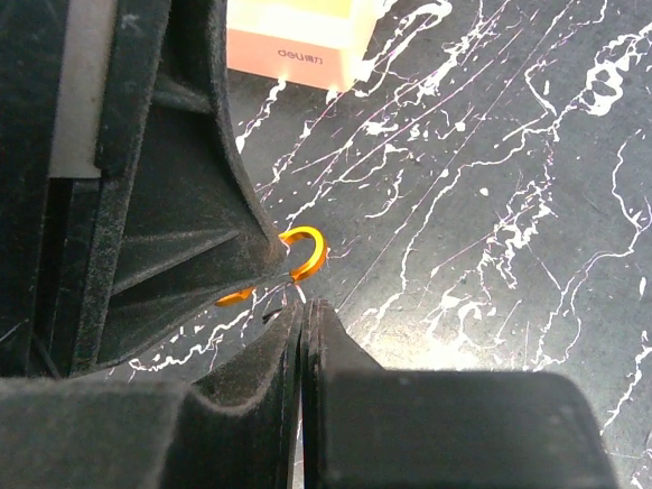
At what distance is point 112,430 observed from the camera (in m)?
0.030

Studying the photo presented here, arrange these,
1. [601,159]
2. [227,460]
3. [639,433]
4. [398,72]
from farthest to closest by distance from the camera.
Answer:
[398,72]
[601,159]
[639,433]
[227,460]

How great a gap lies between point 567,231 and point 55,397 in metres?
0.281

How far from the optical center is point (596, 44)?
0.989 feet

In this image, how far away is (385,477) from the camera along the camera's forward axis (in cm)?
3.0

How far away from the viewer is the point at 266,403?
0.067 meters

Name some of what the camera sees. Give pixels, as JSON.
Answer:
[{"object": "pale box", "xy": [298, 29]}]

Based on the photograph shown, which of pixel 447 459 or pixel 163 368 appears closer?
pixel 447 459

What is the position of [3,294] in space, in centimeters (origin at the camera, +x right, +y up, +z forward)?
(-4.6, -0.7, 6.2)

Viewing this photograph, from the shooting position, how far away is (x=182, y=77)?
0.272 ft

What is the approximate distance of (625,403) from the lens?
0.740 feet

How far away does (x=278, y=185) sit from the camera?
11.44 inches

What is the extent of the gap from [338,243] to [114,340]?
181 millimetres

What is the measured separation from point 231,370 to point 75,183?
42 millimetres

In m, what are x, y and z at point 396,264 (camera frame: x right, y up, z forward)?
(0.042, -0.012, 0.265)

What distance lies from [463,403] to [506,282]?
241 mm

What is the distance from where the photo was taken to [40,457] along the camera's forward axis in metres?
0.029

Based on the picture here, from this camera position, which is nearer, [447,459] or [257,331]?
[447,459]
